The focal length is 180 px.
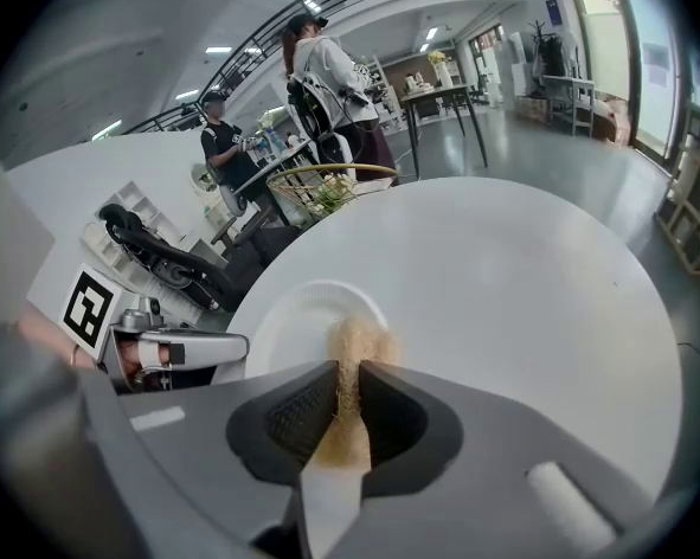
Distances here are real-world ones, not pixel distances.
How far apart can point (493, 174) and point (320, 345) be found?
1871 mm

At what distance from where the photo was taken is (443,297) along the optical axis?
0.137 meters

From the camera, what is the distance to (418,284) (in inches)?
6.03

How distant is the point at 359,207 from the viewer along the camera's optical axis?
0.268m

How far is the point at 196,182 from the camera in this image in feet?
7.130

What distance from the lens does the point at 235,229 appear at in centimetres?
272.4

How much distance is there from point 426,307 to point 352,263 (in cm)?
9.8

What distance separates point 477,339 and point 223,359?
0.220m

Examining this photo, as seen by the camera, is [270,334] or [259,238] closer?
[270,334]

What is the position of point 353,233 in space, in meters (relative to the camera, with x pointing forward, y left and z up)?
(0.236, -0.005, 0.061)

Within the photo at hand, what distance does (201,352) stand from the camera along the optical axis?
0.123 m

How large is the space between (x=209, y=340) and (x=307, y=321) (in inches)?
3.76

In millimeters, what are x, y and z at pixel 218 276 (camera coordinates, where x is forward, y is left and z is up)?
(687, 578, 10)

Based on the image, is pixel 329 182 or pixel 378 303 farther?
pixel 329 182

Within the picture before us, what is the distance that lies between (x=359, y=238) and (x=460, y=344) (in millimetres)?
163

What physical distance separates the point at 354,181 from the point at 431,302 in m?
0.837

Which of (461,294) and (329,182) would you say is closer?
(461,294)

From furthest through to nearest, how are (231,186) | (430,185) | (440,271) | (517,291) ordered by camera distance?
(231,186) > (430,185) > (440,271) > (517,291)

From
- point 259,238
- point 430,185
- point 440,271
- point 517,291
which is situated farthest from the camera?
point 259,238

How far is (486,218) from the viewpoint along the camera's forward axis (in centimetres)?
15.7

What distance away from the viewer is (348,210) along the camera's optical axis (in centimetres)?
27.8

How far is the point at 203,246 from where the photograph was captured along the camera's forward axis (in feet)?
6.692

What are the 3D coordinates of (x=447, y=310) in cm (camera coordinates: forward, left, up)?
(12.9, -7.6, -2.5)
